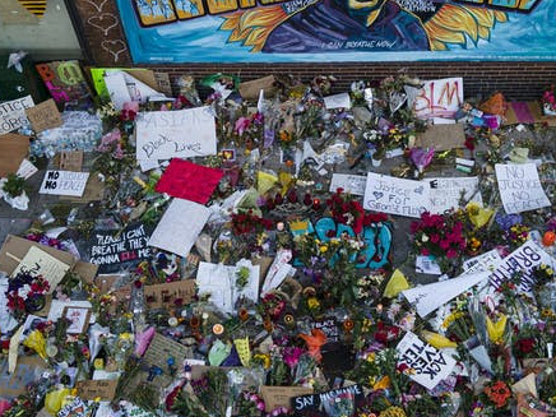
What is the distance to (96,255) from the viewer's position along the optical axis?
7.46 m

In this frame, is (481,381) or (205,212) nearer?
(481,381)

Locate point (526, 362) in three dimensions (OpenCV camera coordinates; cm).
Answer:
(251, 156, 609)

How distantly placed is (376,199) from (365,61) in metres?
1.92

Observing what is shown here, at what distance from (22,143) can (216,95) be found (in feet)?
8.57

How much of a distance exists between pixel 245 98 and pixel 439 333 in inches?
164

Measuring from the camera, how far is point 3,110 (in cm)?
870

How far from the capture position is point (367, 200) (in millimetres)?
7531

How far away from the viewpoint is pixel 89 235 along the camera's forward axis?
768 cm

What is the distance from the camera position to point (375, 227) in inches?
283

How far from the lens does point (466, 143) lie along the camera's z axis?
791 centimetres

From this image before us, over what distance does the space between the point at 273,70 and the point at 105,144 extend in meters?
2.42

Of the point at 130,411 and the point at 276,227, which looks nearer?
the point at 130,411

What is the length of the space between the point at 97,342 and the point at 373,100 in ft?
15.1

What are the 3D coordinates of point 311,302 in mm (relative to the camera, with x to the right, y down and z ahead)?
(359, 995, 6552)

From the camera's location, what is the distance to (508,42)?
7.74 meters

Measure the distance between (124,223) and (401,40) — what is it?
412 cm

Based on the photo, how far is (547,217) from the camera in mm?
7159

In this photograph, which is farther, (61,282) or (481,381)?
(61,282)

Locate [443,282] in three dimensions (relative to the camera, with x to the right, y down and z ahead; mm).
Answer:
(1819, 815, 6729)

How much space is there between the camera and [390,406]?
19.5 ft
